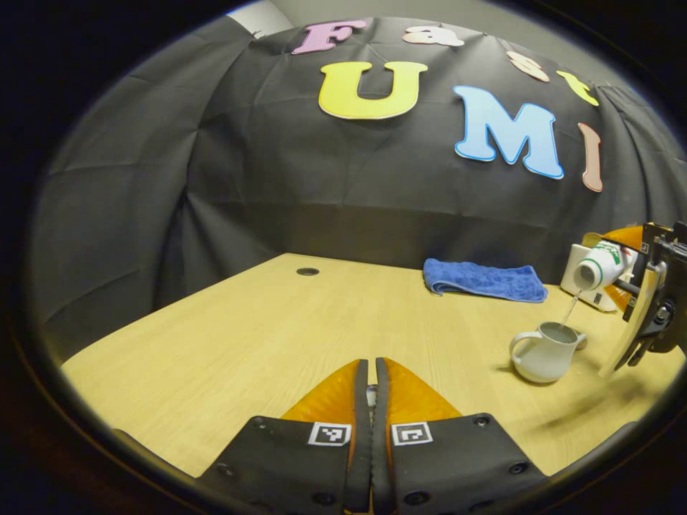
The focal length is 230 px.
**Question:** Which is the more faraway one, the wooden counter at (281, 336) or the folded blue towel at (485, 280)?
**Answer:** folded blue towel

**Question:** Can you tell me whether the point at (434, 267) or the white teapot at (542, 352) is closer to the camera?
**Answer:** white teapot at (542, 352)

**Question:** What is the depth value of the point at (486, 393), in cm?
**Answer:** 17.7

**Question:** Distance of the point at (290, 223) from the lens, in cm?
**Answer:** 69.4

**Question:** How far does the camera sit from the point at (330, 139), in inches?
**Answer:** 23.0

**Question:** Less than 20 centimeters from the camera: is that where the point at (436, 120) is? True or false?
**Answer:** false

